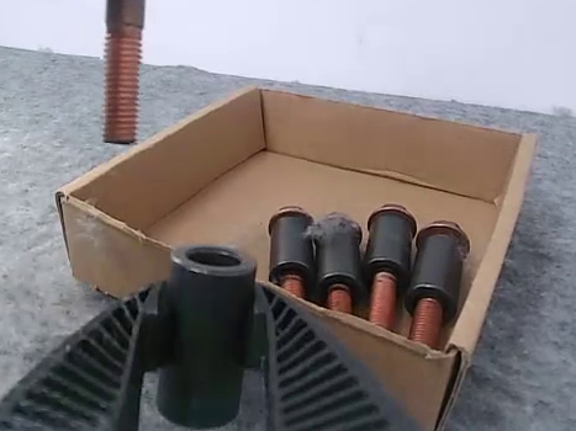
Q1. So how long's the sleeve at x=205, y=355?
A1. About 3.7 cm.

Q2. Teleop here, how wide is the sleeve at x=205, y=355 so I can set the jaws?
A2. Close to 1.6 cm.

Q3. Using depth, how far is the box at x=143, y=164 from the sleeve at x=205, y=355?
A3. Around 14.2 cm, point to point.

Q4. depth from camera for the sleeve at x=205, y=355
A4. About 11.1 cm.

